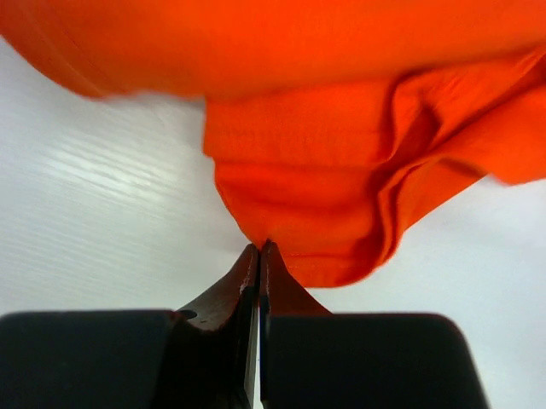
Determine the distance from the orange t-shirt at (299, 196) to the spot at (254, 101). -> 2.1 in
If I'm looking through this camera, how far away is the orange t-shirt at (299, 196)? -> 6.9 in
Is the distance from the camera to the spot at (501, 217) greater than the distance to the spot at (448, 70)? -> Yes
